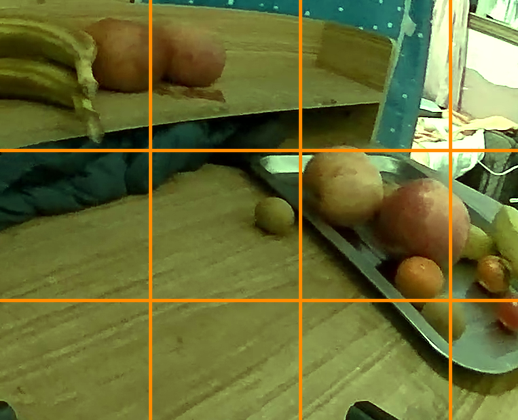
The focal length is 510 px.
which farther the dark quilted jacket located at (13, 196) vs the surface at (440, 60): the surface at (440, 60)
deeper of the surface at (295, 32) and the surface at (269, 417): the surface at (295, 32)
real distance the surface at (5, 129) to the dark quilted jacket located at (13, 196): 4.5 cm
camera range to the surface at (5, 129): 29.0 cm
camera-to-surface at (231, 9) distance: 56.3 cm
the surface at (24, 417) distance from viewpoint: 18.1 cm
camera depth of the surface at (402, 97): 77.5 cm
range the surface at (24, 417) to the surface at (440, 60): 275.8 cm
